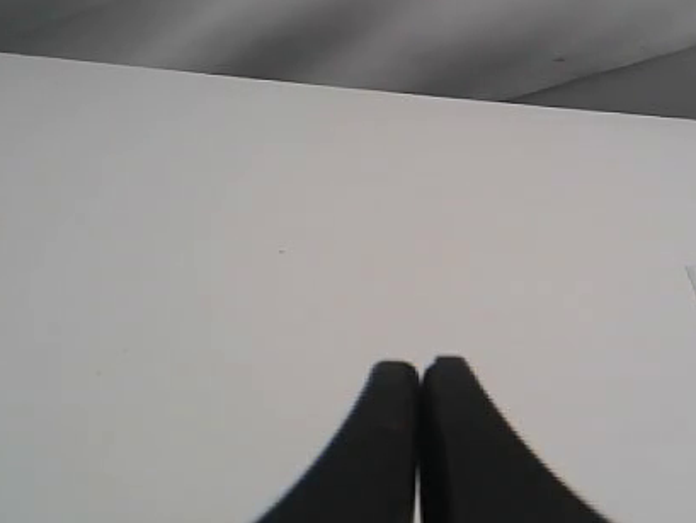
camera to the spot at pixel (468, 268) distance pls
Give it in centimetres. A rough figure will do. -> ~48 centimeters
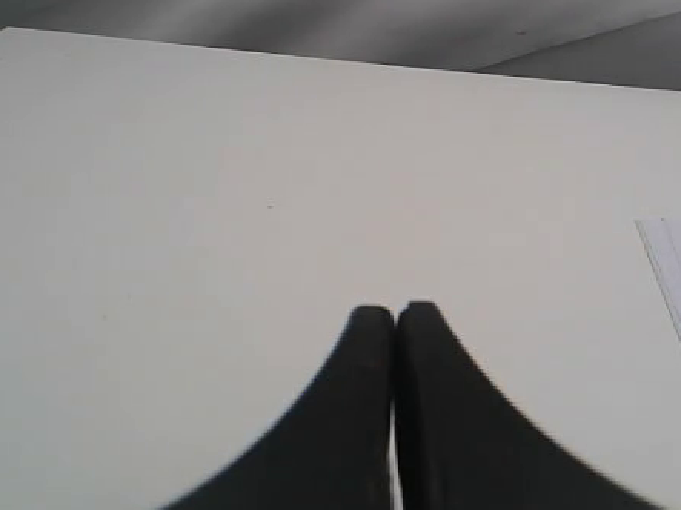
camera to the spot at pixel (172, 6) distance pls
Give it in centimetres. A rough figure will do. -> ~81 centimeters
